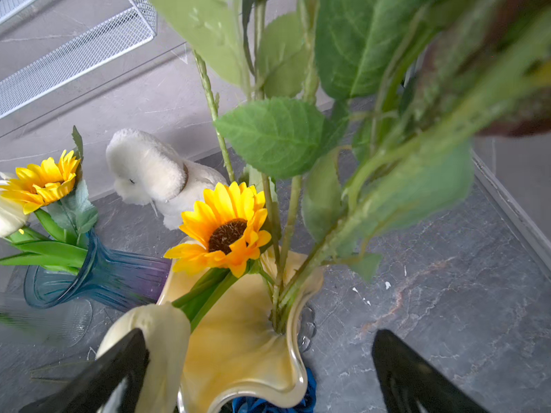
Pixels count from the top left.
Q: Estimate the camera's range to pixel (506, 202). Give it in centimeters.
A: Somewhere near 41.7 cm.
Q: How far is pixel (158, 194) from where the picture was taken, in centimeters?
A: Roughly 34.4 cm from the viewpoint.
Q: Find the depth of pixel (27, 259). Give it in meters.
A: Approximately 0.249 m.
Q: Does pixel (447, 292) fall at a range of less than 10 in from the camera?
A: No.
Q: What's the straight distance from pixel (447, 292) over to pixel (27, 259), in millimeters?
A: It comes to 536 mm.
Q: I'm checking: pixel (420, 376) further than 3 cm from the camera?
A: Yes.
